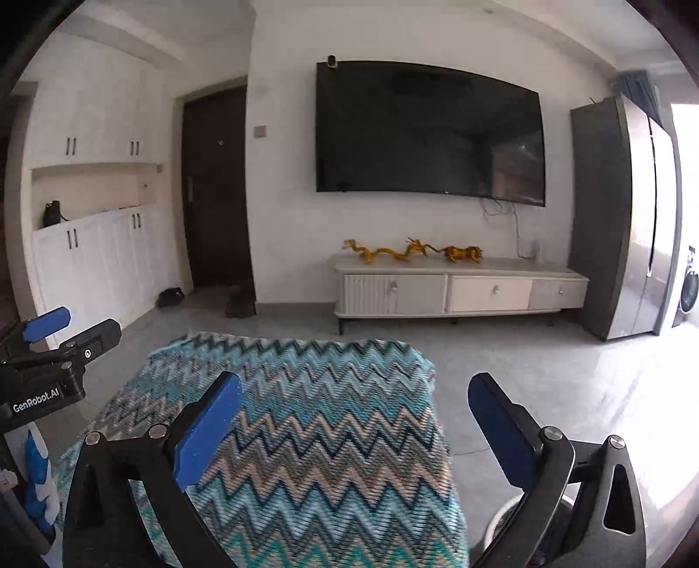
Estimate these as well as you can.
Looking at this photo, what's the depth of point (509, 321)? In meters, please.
1.7 m
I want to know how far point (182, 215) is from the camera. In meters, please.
2.2 m
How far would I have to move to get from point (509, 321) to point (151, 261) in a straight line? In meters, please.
3.0 m
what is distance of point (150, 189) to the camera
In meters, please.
1.9 m
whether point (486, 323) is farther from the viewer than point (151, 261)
No
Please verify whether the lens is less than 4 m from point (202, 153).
Yes
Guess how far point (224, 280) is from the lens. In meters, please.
2.4 m
